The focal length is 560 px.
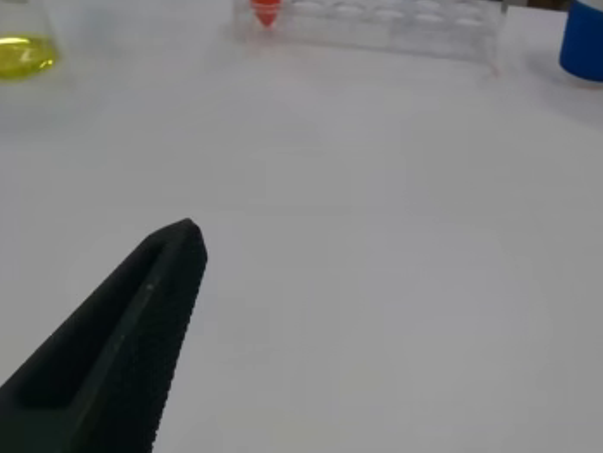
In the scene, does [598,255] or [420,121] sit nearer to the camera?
[598,255]

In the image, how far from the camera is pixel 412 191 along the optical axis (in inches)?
14.34

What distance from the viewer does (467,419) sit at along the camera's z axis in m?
0.237

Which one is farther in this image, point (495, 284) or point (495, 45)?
point (495, 45)

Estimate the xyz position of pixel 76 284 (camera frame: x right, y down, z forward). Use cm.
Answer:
(-11.3, 3.0, 30.2)

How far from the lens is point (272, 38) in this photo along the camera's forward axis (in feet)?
1.754

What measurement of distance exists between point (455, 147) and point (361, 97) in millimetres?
94

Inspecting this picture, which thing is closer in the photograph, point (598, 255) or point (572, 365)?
point (572, 365)

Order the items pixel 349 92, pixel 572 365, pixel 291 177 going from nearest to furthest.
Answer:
pixel 572 365 → pixel 291 177 → pixel 349 92

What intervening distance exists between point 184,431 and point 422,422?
0.333ft

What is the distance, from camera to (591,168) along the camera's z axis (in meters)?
0.385

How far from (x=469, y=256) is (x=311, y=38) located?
299 millimetres

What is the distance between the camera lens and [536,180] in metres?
0.374

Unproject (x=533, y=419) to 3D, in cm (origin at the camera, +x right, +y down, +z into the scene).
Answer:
(10.4, 8.7, 23.6)

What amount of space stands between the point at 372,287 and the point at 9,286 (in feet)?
0.602

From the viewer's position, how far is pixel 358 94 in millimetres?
460

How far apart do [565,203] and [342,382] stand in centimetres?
20.6

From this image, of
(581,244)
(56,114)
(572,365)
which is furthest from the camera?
(56,114)

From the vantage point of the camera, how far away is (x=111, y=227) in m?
0.336

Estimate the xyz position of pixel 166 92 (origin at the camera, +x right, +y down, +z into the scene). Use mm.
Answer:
(-101, -102, 455)

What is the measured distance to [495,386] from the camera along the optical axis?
0.818ft

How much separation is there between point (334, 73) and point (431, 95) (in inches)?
3.34

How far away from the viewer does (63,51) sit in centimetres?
50.4
